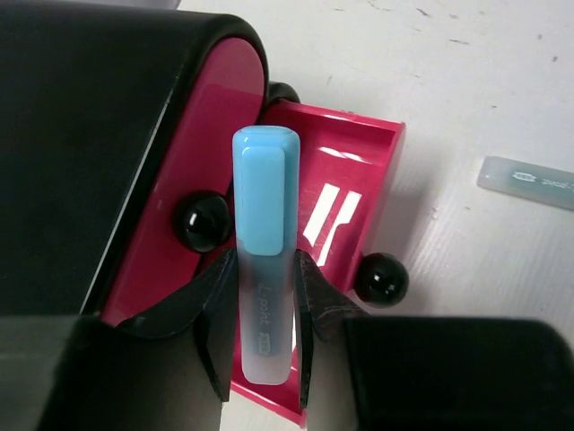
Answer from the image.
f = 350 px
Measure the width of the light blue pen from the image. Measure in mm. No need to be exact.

20 mm.

